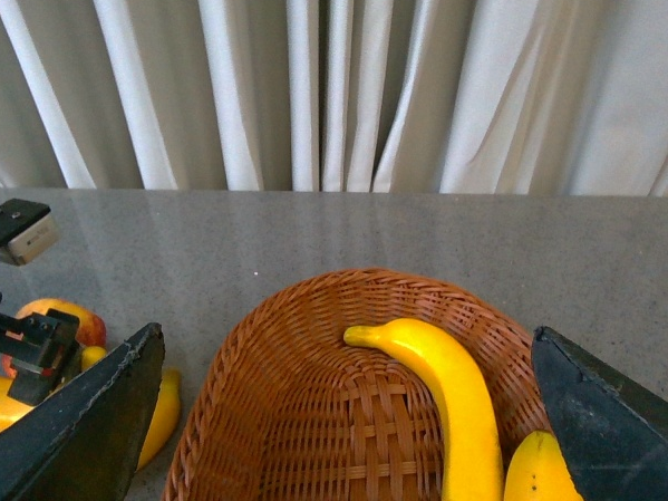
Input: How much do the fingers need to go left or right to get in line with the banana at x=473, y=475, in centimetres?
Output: 9 cm right
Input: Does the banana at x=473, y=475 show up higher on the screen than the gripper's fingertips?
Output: no
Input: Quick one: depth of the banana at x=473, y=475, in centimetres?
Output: 25 cm
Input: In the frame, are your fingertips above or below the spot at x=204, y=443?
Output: above
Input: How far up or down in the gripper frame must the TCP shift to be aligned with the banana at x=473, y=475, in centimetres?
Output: 18 cm down
